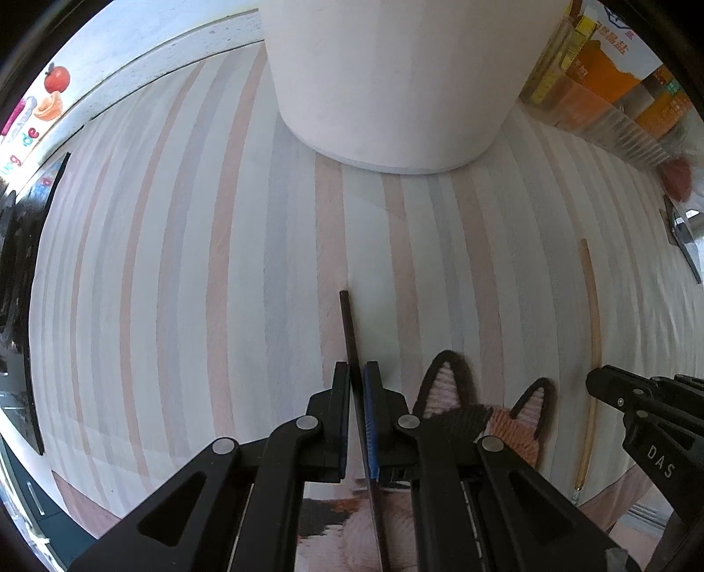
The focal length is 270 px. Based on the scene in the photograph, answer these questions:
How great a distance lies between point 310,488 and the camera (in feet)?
0.400

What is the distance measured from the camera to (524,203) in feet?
0.493

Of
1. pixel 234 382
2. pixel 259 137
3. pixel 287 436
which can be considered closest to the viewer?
pixel 287 436

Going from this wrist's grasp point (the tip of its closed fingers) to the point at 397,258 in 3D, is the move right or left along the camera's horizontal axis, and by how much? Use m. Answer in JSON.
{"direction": "right", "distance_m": 0.023}

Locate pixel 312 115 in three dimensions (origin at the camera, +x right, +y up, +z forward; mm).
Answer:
(-23, 98, 117)

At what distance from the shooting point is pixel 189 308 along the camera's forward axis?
136 millimetres

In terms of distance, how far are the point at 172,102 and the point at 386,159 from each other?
0.233 meters

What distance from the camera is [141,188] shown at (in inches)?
5.89

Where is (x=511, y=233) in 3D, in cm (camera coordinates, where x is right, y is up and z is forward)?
(9.8, 4.2, 14.6)

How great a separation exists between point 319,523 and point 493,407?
12.3 centimetres

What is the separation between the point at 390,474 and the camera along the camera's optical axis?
0.199 feet

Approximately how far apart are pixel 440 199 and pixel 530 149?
0.110m

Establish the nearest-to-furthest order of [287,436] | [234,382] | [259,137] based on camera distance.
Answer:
[287,436] < [234,382] < [259,137]

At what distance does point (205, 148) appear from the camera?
0.154 m

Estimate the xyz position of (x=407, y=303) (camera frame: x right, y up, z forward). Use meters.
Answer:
(0.027, -0.002, 0.139)

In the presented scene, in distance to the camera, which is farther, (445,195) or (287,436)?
(445,195)

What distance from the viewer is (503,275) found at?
142mm

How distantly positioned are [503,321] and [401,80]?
0.133m

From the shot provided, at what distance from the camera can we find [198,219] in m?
0.145

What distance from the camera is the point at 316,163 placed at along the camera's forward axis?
151mm

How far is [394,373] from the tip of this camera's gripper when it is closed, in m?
0.021

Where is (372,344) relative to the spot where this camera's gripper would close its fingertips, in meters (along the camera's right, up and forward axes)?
(0.009, 0.012, 0.005)

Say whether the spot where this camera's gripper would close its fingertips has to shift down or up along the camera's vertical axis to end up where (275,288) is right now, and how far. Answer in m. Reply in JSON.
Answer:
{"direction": "up", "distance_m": 0.041}

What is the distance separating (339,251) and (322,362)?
59mm

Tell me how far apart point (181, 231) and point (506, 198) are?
0.214 m

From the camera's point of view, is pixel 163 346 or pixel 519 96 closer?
pixel 163 346
